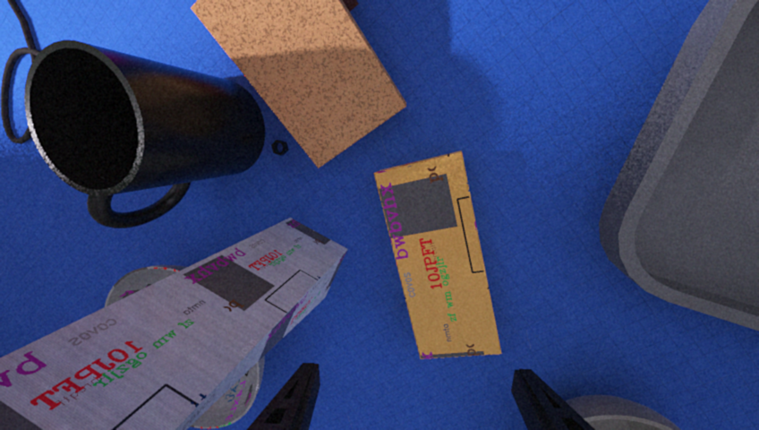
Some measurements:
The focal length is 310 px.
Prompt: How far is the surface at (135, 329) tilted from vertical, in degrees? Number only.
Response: 0

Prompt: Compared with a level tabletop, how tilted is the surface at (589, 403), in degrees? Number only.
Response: 74

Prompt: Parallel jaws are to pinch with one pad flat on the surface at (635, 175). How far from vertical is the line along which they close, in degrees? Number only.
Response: 90

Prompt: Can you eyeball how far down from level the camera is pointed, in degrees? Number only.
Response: 71

